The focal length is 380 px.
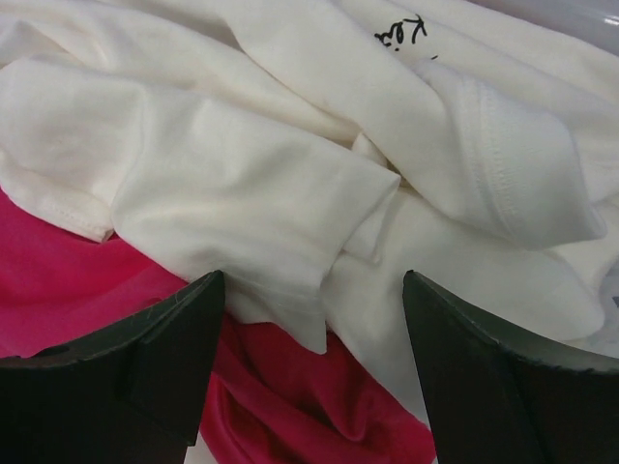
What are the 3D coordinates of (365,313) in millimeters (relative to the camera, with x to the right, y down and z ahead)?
(19, 29, 148)

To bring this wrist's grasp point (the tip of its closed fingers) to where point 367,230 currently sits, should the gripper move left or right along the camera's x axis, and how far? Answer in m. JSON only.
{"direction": "right", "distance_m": 0.020}

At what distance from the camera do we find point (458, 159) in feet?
0.437

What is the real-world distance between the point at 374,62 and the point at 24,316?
0.584 feet

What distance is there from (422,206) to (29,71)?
0.160 m

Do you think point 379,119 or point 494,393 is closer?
point 494,393

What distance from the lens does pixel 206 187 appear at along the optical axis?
5.85 inches

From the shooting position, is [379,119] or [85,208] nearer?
[379,119]

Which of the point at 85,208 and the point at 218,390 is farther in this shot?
the point at 85,208

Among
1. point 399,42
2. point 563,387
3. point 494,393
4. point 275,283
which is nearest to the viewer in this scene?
point 563,387

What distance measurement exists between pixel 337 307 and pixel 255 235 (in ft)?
0.137

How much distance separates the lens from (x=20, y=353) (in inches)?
6.23

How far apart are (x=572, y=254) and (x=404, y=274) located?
84mm

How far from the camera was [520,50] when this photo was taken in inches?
6.58

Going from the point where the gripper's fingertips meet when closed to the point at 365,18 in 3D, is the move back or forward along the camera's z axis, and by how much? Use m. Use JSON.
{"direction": "forward", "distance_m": 0.020}

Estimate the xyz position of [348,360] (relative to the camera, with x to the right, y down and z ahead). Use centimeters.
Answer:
(1.2, 4.8, 15.1)

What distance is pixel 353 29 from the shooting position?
5.64 inches

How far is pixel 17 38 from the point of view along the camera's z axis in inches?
5.83

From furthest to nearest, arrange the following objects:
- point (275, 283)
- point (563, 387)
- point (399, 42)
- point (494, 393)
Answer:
point (399, 42), point (275, 283), point (494, 393), point (563, 387)

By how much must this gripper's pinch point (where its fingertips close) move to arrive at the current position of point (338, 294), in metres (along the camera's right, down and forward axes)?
(0.009, 0.004, -0.002)

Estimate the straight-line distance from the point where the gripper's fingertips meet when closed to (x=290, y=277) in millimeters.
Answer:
13

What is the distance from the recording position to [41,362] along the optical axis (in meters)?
0.061

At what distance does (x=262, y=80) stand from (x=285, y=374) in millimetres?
121

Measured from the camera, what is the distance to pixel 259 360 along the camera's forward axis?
0.147 m

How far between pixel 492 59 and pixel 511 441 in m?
0.150

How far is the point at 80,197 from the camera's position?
17.1 centimetres

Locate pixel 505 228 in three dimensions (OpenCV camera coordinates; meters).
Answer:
(0.067, -0.003, 0.135)
